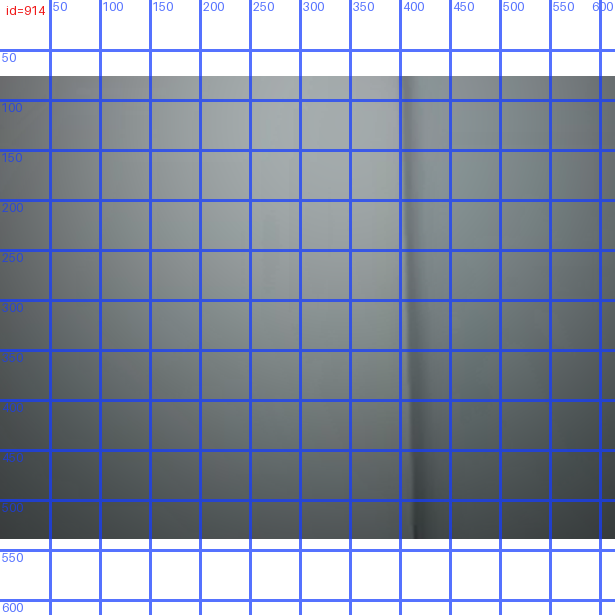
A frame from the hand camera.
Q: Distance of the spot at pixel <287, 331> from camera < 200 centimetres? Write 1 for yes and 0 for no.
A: 1
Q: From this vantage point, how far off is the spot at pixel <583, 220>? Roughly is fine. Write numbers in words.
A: eighty-six centimetres
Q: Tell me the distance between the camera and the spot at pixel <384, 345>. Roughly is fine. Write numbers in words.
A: one hundred centimetres
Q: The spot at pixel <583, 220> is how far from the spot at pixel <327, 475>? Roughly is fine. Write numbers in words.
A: twenty-six centimetres
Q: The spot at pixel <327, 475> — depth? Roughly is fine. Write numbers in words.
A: ninety-eight centimetres
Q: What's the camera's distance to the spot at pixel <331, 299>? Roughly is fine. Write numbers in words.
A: ninety-eight centimetres
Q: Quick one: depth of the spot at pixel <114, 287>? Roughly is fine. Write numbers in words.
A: ninety centimetres
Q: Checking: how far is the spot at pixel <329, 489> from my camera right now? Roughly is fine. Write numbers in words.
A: ninety-eight centimetres
